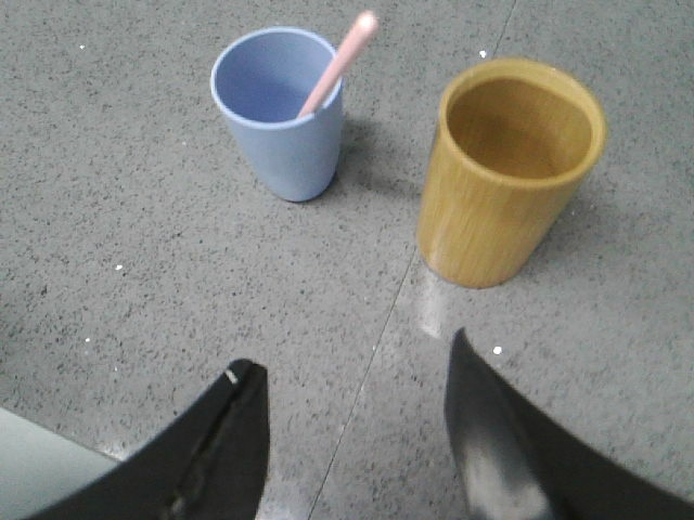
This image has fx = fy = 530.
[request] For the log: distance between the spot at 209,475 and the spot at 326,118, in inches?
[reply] 10.3 inches
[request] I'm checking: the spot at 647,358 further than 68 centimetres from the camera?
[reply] No
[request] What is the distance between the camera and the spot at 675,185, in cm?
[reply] 39.8 centimetres
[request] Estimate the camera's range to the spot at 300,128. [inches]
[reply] 12.0 inches
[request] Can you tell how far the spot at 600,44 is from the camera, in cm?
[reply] 46.2 centimetres
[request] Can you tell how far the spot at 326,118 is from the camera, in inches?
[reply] 12.4 inches
